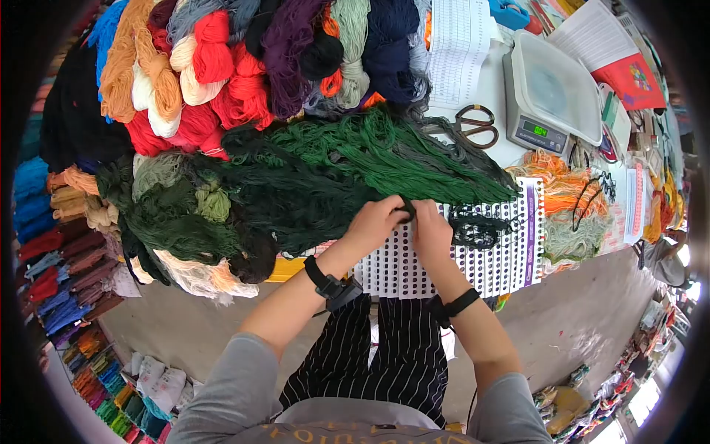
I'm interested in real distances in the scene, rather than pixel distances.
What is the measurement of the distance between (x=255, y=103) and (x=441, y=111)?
0.360 metres

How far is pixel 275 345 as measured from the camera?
298 millimetres

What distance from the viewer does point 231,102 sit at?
29.0cm

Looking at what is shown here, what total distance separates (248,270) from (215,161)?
257 mm

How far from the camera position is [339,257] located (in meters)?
0.345

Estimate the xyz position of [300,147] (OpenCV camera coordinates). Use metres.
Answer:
(-0.105, -0.142, 0.390)

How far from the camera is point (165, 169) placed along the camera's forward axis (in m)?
0.345

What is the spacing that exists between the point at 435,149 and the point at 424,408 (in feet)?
1.837

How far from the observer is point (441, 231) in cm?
38.6

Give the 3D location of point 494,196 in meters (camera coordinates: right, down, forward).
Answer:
(0.272, -0.057, 0.394)

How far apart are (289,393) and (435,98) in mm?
744

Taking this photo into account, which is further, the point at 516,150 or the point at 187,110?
the point at 516,150

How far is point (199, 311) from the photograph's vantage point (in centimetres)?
133.8

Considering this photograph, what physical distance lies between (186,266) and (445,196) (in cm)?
57.1

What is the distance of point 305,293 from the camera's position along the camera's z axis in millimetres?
338

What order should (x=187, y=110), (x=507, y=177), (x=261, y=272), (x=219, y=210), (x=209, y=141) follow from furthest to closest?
(x=261, y=272), (x=219, y=210), (x=507, y=177), (x=209, y=141), (x=187, y=110)

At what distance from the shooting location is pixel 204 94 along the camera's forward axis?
22.0 centimetres

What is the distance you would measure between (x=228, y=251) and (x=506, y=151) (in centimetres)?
68.4

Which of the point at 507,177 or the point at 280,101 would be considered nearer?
the point at 280,101

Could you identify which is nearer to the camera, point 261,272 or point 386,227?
point 386,227

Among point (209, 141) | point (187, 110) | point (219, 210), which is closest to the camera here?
point (187, 110)

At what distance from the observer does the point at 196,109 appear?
273 millimetres

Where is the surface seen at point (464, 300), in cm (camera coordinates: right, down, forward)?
(18.4, 13.0, 34.9)
